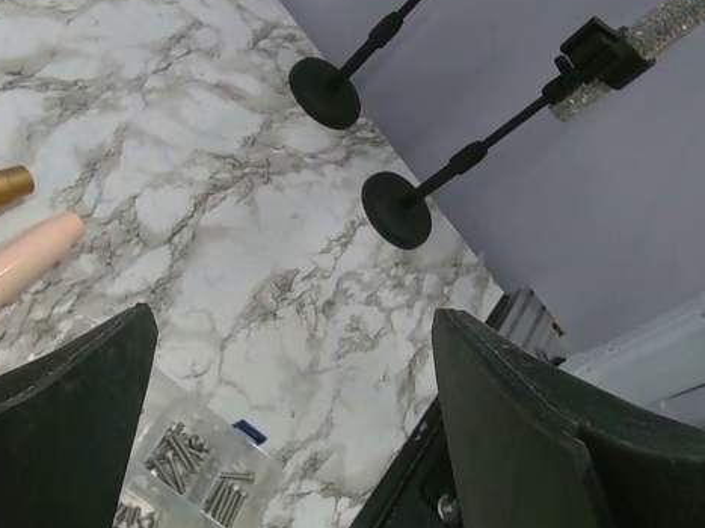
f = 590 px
Q: does the spot at (0, 228) exceed 270 millimetres in distance from the camera
Options: No | Yes
A: Yes
Q: Estimate depth: the spot at (159, 501).
Options: 863 millimetres | 207 millimetres | 1759 millimetres | 423 millimetres
A: 423 millimetres
Q: closer one? the spot at (341, 127) / the spot at (583, 417)
Options: the spot at (341, 127) | the spot at (583, 417)
A: the spot at (583, 417)
Q: which is nearer, the spot at (283, 255) or the spot at (36, 328)
Options: the spot at (283, 255) | the spot at (36, 328)
A: the spot at (36, 328)
Q: Need depth of the spot at (6, 195) from the camera.
Options: 434 millimetres | 257 millimetres | 1237 millimetres | 733 millimetres
A: 434 millimetres
Q: The spot at (6, 195) is how far from the spot at (283, 255)?
Options: 268 millimetres | 128 millimetres
A: 268 millimetres
